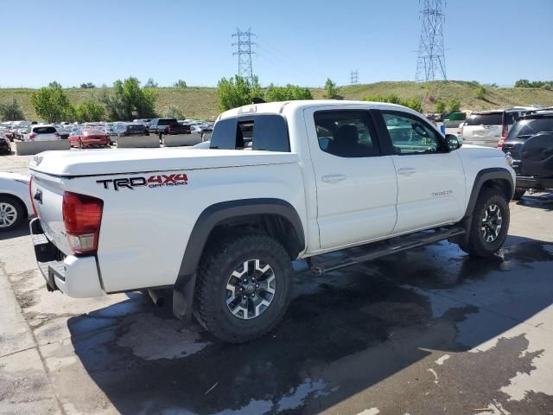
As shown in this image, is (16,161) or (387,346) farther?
(16,161)

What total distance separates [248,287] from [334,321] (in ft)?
3.10

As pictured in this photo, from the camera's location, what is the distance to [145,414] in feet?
9.04

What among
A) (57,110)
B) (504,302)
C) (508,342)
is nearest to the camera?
(508,342)

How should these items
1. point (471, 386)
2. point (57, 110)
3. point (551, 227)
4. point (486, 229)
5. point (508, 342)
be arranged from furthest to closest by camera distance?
point (57, 110) → point (551, 227) → point (486, 229) → point (508, 342) → point (471, 386)

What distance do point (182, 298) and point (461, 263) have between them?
3.80m

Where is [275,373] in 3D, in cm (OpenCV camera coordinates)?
(-1, 121, 319)

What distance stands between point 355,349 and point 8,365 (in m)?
2.73

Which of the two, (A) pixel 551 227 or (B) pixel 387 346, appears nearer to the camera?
(B) pixel 387 346

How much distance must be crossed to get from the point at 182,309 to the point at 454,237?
3663 millimetres

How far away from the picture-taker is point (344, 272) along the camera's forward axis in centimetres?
531

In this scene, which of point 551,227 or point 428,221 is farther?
point 551,227

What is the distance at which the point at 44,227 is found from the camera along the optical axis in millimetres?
3797

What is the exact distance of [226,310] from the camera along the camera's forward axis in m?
3.44

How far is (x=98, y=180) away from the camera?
283 centimetres

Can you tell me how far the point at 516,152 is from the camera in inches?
344

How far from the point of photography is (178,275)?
3.21 metres

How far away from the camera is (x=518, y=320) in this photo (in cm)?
392

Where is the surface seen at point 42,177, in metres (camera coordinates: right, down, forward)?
(-1.80, -0.23, 3.36)

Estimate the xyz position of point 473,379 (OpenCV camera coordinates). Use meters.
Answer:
(1.38, 1.20, 3.04)

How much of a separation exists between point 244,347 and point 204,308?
1.66ft

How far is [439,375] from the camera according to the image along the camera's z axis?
10.2 ft

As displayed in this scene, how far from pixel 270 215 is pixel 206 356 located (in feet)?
4.12
